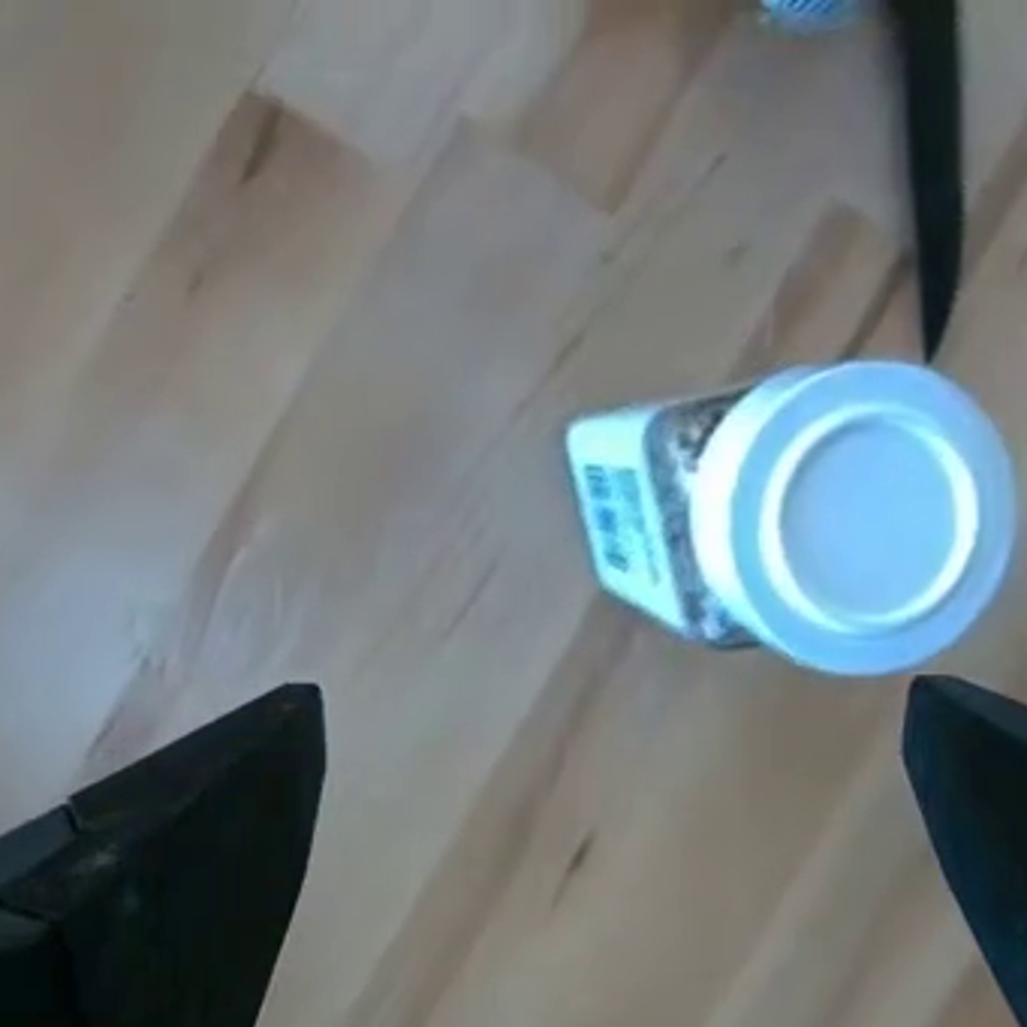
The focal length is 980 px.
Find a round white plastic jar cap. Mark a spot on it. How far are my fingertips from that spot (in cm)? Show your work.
Where the fingertips would meet: pixel (602, 720), depth ≈ 11.0 cm
Round white plastic jar cap: pixel (850, 501), depth ≈ 13.6 cm
Ahead = object depth - fingertip depth = 13.6 - 11.0 = 2.6 cm
Right of the fingertips ≈ 3.7 cm
Down from the fingertips ≈ -2.6 cm
Straight-line distance = √(ahead² + right² + down²) = √(2.6² + 3.7² + (-2.6)²) = 5.2 cm
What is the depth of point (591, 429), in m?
0.216
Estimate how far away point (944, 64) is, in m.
0.236
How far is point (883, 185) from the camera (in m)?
0.241
